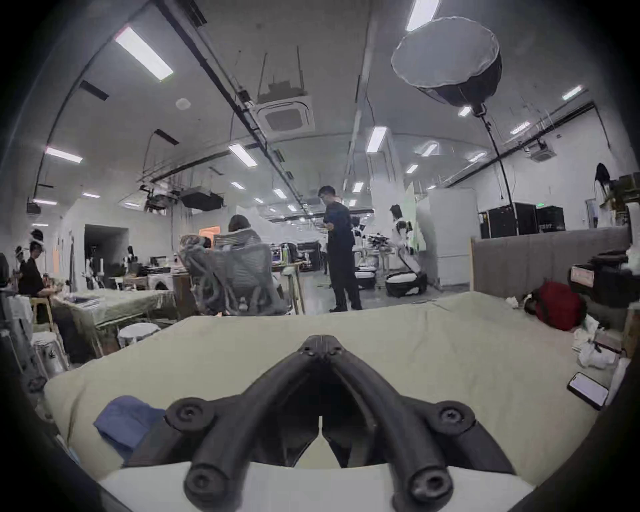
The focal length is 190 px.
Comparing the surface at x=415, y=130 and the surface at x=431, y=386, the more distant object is the surface at x=415, y=130.
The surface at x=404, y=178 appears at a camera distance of 20.8ft.
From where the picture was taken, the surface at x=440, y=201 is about 9.2ft away.
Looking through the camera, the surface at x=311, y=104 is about 8.0ft away.
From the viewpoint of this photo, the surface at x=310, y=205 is 26.9ft away.
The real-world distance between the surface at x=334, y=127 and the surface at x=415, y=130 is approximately 9.8ft.
